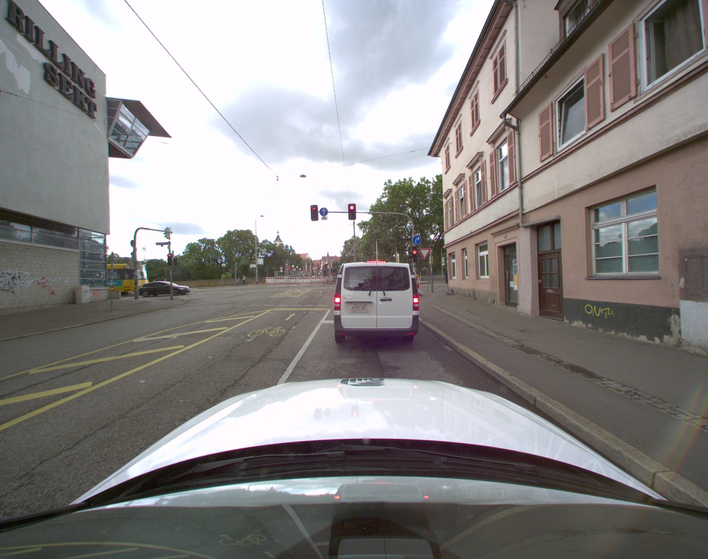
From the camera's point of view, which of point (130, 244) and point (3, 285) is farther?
point (130, 244)

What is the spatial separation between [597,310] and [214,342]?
935 cm

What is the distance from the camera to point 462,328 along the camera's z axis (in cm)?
725

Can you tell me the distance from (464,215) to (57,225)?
932 inches

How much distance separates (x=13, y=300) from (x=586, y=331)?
23.4 meters

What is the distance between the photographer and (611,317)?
617cm

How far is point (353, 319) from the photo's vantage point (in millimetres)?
5581

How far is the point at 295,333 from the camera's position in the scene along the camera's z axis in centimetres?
722

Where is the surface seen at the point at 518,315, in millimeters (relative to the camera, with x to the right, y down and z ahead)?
(5444, 1273, 9056)

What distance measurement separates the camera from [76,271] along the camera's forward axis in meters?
16.6

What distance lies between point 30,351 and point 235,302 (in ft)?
32.0

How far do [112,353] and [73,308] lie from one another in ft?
44.7

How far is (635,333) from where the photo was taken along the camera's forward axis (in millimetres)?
5679

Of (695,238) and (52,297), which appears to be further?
(52,297)

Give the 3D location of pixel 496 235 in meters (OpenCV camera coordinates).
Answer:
(5.90, -1.78, 11.38)

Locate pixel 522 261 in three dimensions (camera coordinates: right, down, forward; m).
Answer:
(5.85, -0.59, 9.47)

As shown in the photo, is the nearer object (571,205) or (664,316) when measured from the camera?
(664,316)

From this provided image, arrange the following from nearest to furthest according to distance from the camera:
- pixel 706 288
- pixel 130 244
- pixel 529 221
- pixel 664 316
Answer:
1. pixel 706 288
2. pixel 664 316
3. pixel 529 221
4. pixel 130 244

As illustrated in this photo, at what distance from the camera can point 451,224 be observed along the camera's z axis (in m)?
17.3

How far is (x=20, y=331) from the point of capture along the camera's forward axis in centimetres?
887

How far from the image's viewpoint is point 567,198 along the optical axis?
7366 mm

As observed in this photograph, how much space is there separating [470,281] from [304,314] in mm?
9457

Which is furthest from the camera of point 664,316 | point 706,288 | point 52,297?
point 52,297
